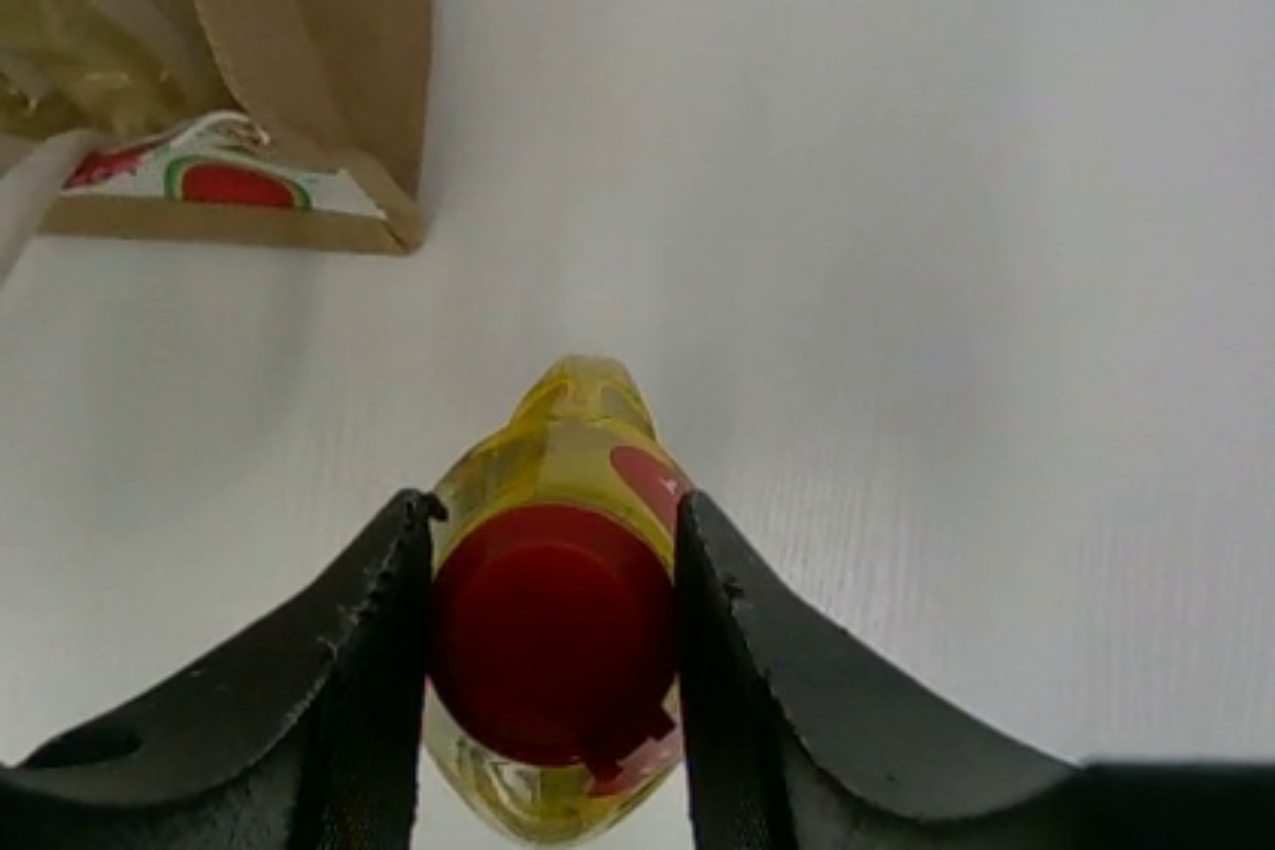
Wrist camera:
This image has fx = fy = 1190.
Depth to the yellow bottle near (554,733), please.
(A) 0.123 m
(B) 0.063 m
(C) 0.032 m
(A)
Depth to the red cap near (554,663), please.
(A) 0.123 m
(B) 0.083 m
(A)
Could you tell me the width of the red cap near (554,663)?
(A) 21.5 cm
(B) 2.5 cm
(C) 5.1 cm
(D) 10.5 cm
(B)
